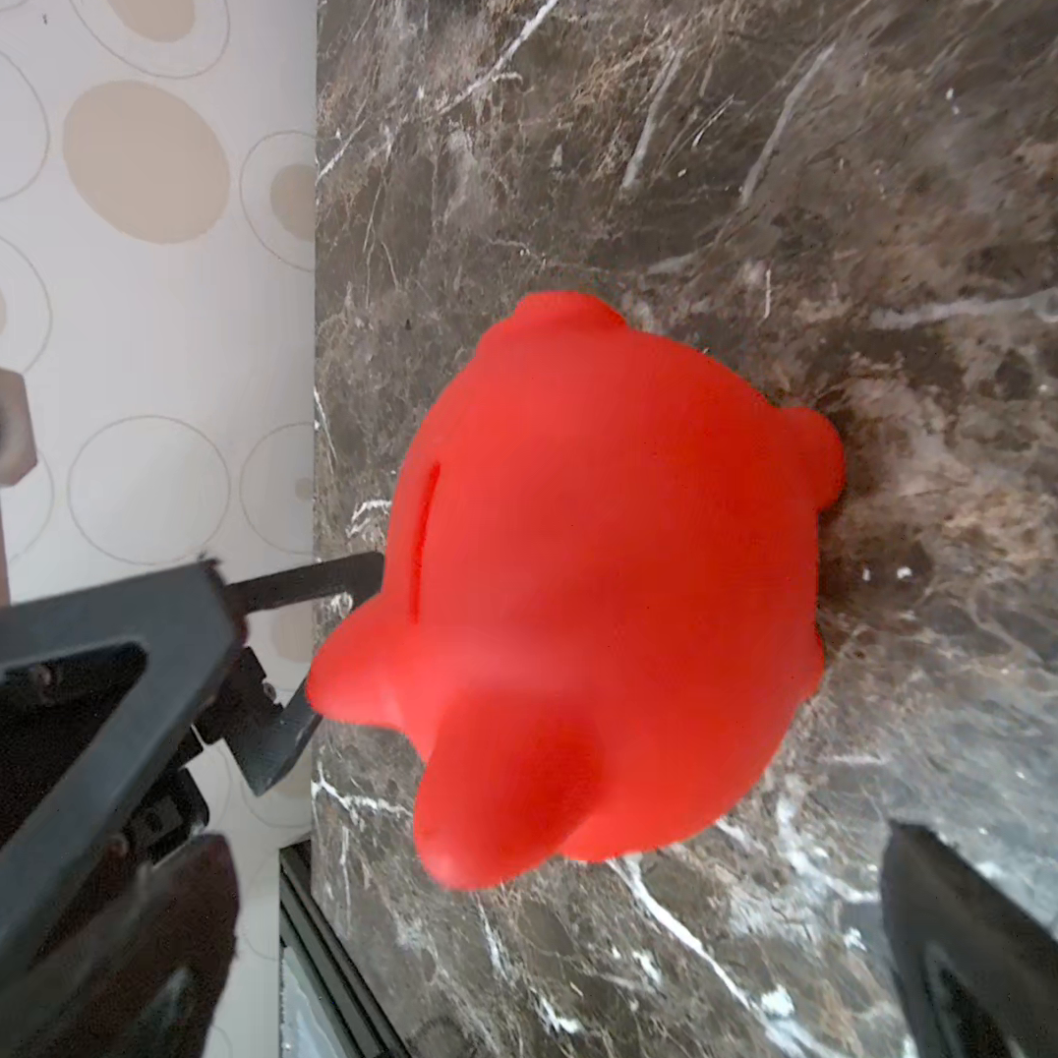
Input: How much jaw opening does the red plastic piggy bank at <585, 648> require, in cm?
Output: Approximately 9.5 centimetres.
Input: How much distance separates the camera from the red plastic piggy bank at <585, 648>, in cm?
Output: Approximately 11.9 centimetres.
